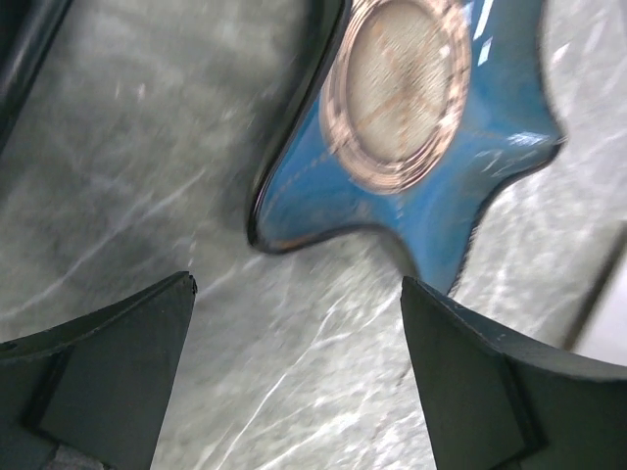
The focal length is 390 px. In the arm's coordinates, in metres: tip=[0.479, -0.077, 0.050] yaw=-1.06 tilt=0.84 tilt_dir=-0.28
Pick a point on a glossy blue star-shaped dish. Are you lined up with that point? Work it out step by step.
Glossy blue star-shaped dish: pixel (331, 183)
Spot straight below the gripper: (252, 256)
Error right in the image ≈ 0.032 m
Error up in the image ≈ 0.033 m
Image right, in the arm's axes = (cos(yaw), sin(yaw)) = (cos(-1.06), sin(-1.06)) = (0.489, -0.872)
Image up, in the arm's axes = (-sin(yaw), cos(yaw)) = (0.872, 0.489)
Move = error right × image right + error up × image up = 0.032 × (0.489, -0.872) + 0.033 × (0.872, 0.489) = (0.044, -0.012) m
Target = tip + move = (0.479, -0.077) + (0.044, -0.012) = (0.523, -0.089) m
Length of the move = √(0.044² + (-0.012)²) = 0.046 m
Lined up (within 0.02 m)? 0.046 ≥ 0.02, so no
